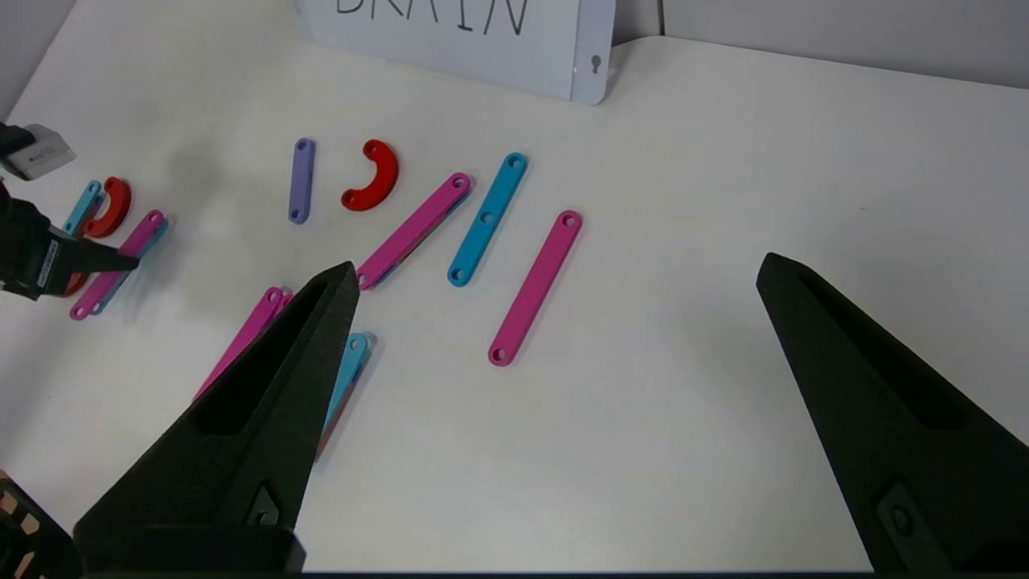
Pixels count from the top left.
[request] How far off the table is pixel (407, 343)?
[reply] 0.0 inches
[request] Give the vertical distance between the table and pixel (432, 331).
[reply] 0.0 inches
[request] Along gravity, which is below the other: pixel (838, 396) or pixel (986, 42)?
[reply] Pixel (986, 42)
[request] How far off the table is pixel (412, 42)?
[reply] 0.8 inches
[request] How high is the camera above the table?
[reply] 14.4 inches
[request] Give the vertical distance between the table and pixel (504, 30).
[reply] 1.5 inches
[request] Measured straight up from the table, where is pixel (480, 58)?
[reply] 0.7 inches
